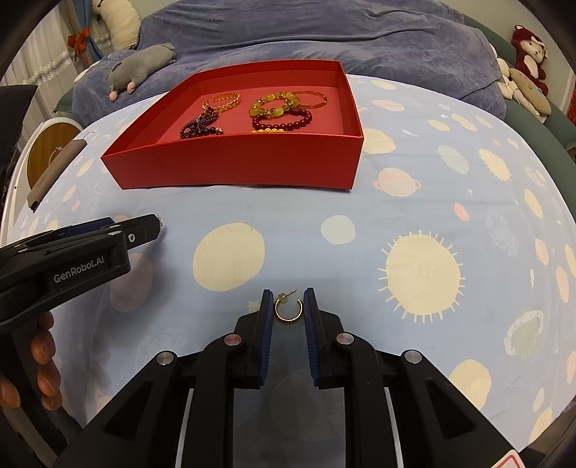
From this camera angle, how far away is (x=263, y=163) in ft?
0.503

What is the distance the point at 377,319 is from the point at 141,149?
0.707ft

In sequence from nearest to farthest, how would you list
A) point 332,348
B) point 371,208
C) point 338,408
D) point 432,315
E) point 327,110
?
point 332,348 → point 338,408 → point 432,315 → point 371,208 → point 327,110

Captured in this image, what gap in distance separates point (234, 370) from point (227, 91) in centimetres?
39.1

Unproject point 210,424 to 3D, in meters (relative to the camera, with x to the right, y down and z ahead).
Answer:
(-0.020, 0.046, 0.040)

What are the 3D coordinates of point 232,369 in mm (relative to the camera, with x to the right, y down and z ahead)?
(-19, 43, 66)

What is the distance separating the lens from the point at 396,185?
171 millimetres

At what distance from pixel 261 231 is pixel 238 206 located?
0.100 feet

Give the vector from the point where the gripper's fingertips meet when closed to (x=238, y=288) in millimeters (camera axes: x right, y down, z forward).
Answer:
(-33, -7, 7)

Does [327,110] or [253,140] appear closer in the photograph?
[253,140]

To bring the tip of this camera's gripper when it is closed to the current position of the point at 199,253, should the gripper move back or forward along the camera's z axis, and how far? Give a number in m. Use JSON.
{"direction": "forward", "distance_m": 0.021}

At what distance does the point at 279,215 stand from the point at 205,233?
5.7 cm

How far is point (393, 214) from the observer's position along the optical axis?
0.157m

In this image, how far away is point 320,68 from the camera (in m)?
0.259

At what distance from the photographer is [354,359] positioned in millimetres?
65

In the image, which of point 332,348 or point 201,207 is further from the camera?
point 201,207

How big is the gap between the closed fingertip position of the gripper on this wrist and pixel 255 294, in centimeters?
2.3

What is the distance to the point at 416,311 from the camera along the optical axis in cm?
11.9

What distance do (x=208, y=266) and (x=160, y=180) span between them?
10.5 centimetres

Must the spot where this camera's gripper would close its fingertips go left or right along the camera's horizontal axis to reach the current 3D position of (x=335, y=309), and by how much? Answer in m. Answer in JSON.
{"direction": "right", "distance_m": 0.026}

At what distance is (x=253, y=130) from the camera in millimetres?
214

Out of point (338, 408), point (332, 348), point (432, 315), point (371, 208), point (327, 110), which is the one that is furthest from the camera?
point (327, 110)

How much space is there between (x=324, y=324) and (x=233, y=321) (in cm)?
6.2

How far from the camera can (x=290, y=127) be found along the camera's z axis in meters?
0.214

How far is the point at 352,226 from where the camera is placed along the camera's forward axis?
0.154 m

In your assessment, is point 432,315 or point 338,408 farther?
point 432,315

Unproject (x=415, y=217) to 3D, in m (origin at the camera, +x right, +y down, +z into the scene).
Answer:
(0.099, -0.019, 0.154)
